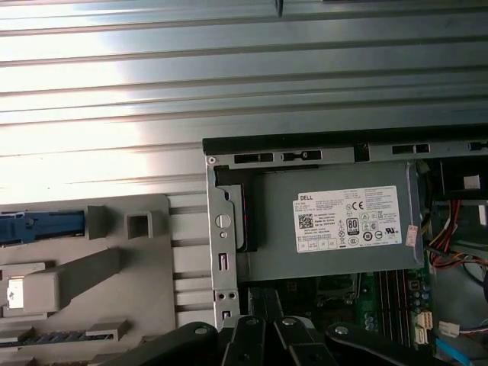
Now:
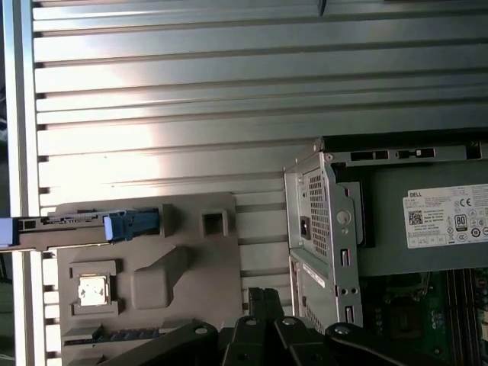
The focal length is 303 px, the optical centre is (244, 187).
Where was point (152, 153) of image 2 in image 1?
[91, 154]
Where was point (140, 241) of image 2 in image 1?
[72, 242]
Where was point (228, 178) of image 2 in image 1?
[162, 179]
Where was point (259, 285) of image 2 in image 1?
[195, 287]
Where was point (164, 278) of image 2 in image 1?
[56, 282]
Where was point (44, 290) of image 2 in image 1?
out of view
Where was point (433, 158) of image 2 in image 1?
[320, 160]
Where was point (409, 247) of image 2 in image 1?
[298, 251]
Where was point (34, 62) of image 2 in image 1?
out of view
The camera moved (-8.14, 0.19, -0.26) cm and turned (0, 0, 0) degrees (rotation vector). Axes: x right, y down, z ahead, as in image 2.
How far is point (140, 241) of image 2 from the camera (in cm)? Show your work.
In image 1: (72, 242)
Lens distortion: small
With the camera's turn undone = (72, 242) rotated by (0, 0, 0) degrees = (72, 242)
Parallax in x = 72 − 140 = -68 px
Pixels from centre = 72 − 244 = -172 px
Depth = (focal length × move right − pixels from centre × move ahead) ÷ parallax = (303 × (-8.14) − (-172) × (-0.26)) ÷ (-68) = (-2466.42 − 44.72) ÷ (-68) = -2511.14 ÷ (-68) = 36.9 cm
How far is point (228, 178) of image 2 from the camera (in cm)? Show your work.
In image 1: (162, 179)
Lens distortion: small
With the camera's turn undone = (162, 179) rotated by (0, 0, 0) degrees = (162, 179)
Parallax in x = 162 − 228 = -66 px
Pixels from centre = 162 − 244 = -82 px
Depth = (focal length × move right − pixels from centre × move ahead) ÷ parallax = (303 × (-8.14) − (-82) × (-0.26)) ÷ (-66) = (-2466.42 − 21.32) ÷ (-66) = -2487.74 ÷ (-66) = 37.7 cm
